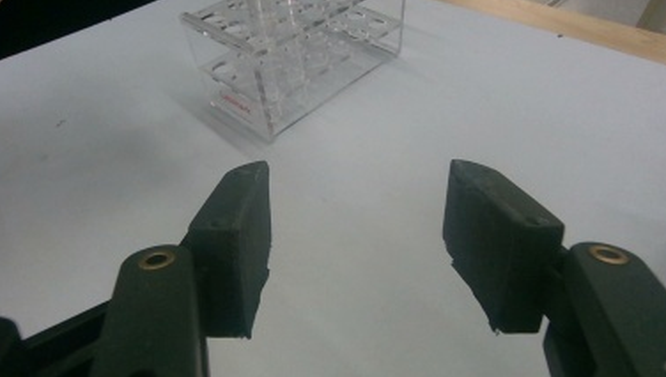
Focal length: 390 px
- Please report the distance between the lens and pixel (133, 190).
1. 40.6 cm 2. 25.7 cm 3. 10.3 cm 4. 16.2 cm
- 2
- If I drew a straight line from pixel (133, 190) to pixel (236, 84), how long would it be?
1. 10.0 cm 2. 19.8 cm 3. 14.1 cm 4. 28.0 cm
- 1
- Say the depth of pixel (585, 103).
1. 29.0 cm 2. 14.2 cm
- 1
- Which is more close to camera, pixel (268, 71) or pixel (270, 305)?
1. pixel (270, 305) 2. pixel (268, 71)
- 1
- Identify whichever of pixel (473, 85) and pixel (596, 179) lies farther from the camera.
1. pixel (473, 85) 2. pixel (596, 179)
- 1
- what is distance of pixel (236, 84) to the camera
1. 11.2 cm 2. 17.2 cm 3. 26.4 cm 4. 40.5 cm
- 3
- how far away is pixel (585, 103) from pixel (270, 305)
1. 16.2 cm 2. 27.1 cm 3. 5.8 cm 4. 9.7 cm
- 2
